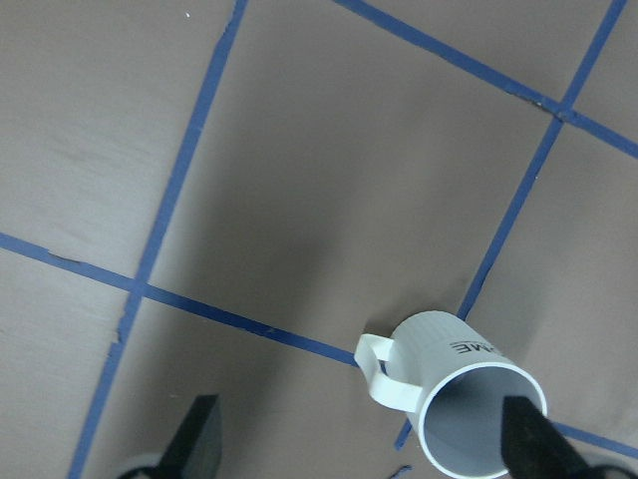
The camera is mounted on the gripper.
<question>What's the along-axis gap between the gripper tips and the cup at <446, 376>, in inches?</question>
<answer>4.5 in.</answer>
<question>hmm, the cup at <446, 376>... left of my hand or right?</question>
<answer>Right.</answer>
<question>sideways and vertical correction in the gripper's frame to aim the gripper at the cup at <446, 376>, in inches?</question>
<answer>Right by 2.4 in, then down by 1.5 in.</answer>
